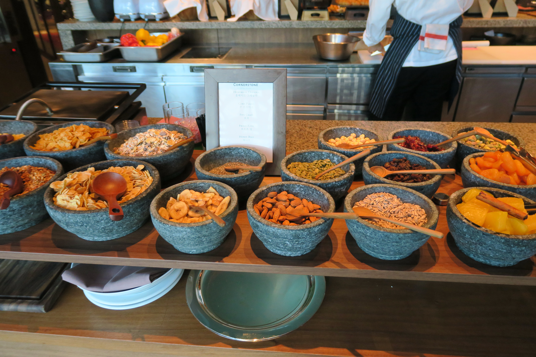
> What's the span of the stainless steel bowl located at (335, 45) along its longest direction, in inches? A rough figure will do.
9
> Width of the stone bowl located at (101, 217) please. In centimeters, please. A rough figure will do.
20
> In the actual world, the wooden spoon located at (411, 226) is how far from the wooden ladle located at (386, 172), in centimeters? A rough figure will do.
20
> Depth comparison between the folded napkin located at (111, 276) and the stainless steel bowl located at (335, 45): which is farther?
stainless steel bowl
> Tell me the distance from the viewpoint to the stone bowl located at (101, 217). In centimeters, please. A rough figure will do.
77
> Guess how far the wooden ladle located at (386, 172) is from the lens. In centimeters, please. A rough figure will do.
87
